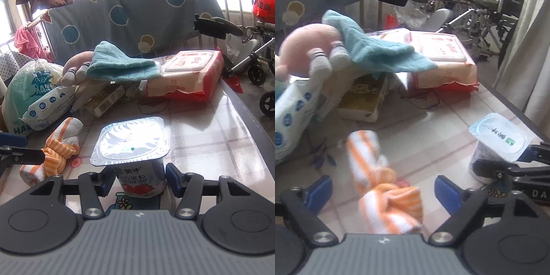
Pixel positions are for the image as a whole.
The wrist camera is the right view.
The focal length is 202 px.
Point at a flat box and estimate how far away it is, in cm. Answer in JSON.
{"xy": [362, 98], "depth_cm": 28.0}
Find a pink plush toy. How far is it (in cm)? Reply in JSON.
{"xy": [306, 47], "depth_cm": 23.6}
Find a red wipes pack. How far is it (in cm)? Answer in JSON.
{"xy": [441, 55], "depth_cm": 34.0}
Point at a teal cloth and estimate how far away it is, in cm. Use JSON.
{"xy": [379, 53], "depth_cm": 24.9}
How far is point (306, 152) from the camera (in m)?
0.256
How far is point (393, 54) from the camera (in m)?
0.271
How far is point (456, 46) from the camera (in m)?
0.373
